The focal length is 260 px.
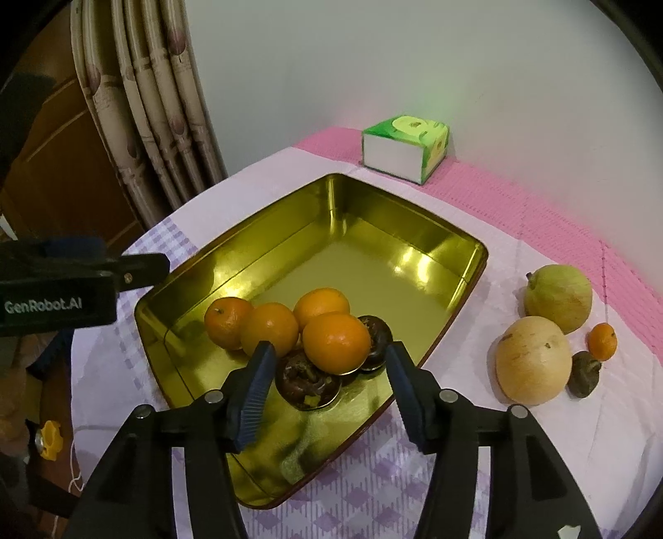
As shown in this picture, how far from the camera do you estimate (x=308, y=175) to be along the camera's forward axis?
347mm

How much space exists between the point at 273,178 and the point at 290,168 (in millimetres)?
36

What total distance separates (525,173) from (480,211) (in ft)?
0.474

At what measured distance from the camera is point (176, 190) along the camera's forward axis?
3.027ft

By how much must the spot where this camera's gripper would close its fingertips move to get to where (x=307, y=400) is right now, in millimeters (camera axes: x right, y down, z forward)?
(-15, 34, 8)

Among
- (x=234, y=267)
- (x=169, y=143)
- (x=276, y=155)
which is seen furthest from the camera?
(x=169, y=143)

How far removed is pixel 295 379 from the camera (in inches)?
5.52

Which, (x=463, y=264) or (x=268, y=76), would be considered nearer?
(x=463, y=264)

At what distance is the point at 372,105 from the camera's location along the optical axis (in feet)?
1.317

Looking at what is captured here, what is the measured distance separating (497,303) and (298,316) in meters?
0.177

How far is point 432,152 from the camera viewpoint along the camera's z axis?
0.983 ft

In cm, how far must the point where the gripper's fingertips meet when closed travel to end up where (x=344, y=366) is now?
1.2

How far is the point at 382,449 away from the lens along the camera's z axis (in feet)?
0.443

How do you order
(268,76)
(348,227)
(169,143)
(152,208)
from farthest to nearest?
(152,208)
(169,143)
(268,76)
(348,227)

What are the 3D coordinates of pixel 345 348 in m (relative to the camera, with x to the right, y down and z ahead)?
(0.008, 0.035, 0.130)

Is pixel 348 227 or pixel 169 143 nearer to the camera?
pixel 348 227

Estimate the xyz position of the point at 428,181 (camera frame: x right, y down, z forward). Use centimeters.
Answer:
(14.0, -14.2, 32.8)

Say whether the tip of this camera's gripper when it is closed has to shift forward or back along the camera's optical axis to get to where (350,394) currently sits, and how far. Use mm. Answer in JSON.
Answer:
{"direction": "forward", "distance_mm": 33}

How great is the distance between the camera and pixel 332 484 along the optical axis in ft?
0.401

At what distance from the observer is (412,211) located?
21.0 centimetres

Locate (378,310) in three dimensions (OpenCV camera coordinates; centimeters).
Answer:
(3.9, 2.5, 20.3)

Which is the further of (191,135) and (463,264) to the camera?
(191,135)

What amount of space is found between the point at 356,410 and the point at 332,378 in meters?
0.035

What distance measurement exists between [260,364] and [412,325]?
13.4 cm

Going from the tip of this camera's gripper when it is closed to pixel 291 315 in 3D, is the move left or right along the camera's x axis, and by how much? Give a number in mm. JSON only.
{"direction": "left", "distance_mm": 26}

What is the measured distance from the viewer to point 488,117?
279 mm

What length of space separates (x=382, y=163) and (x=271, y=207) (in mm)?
196
